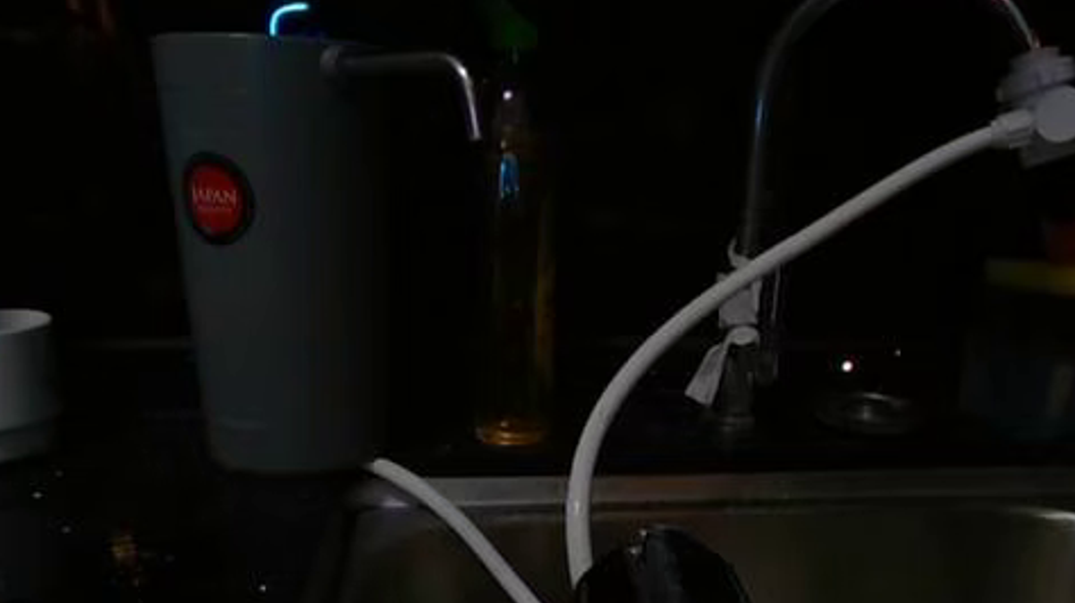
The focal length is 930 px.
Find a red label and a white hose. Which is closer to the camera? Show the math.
Red label: pixel (218, 193), depth ≈ 48.1 cm
White hose: pixel (384, 468), depth ≈ 56.4 cm
Depths: 48.1 < 56.4
Closer to the camera: red label
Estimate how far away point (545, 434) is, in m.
0.624
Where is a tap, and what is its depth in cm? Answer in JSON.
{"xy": [751, 363], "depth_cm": 59.3}
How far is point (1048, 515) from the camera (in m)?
0.599
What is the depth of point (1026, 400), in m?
0.656
